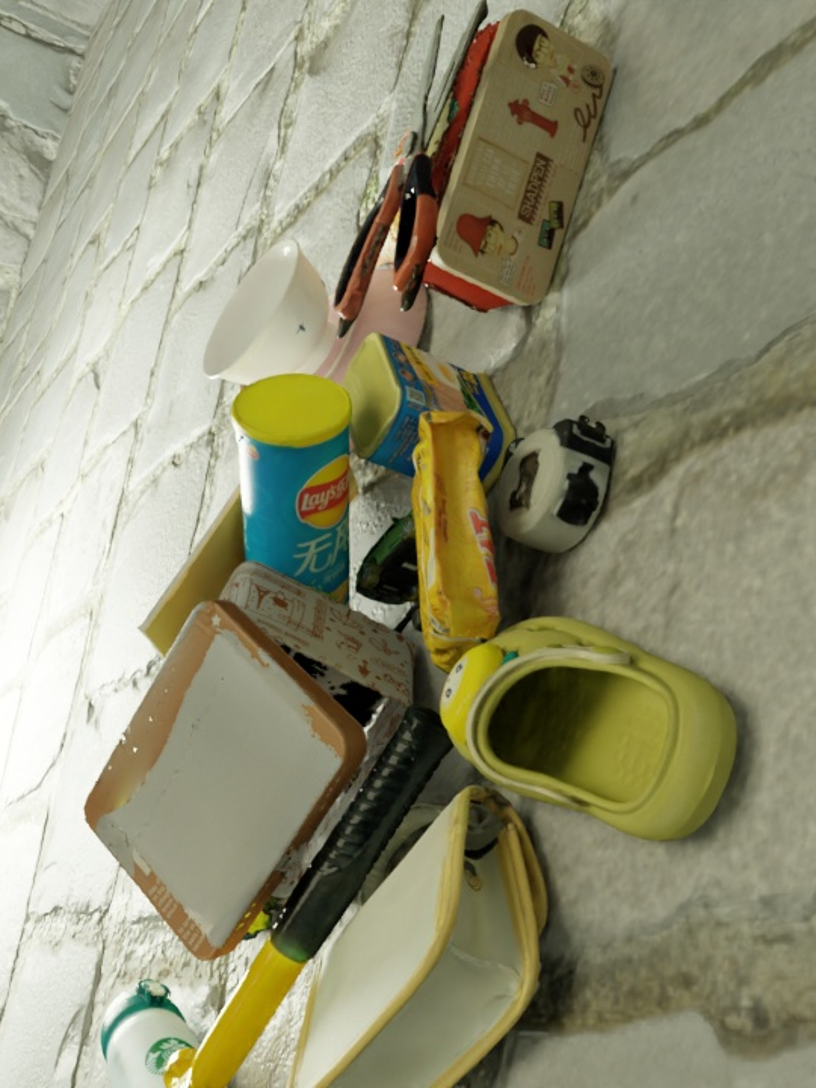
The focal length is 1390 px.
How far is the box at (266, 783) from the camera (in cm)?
81.5
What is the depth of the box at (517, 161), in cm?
87.9
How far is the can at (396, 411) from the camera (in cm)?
86.4
